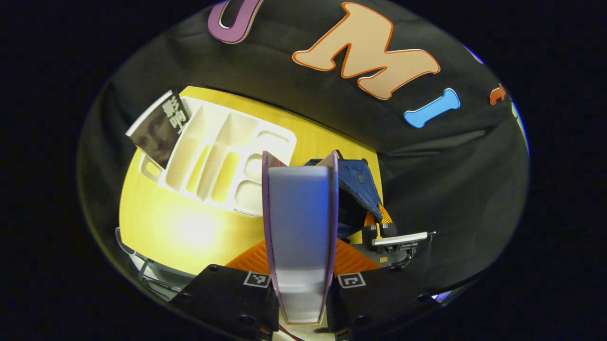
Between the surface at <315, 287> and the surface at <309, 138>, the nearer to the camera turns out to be the surface at <315, 287>.
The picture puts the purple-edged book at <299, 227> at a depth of 2.8 inches.
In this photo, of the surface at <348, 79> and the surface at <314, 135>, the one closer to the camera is the surface at <348, 79>.
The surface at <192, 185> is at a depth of 15.0 inches.
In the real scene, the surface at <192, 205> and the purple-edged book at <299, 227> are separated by 18.0 inches, point to point.
